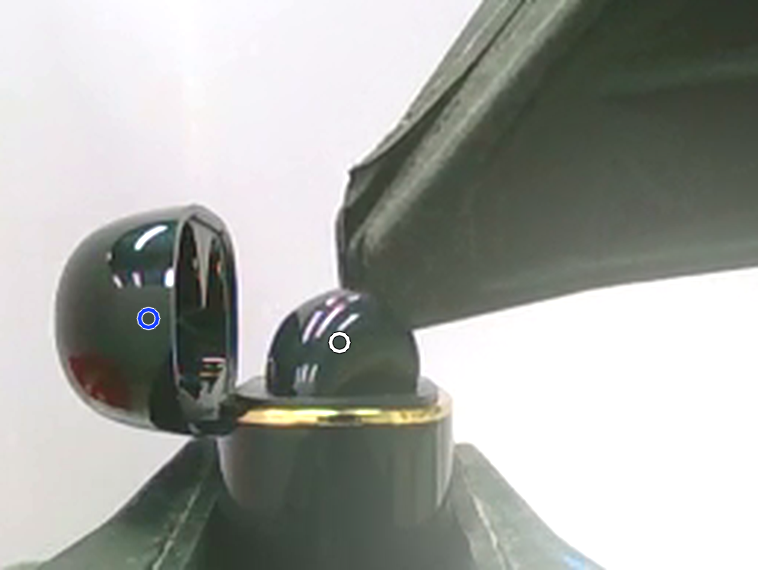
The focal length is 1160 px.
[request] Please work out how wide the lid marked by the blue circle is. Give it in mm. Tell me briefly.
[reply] Roughly 18 millimeters.
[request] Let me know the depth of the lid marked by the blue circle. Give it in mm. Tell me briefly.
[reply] 101 millimeters, roughly.
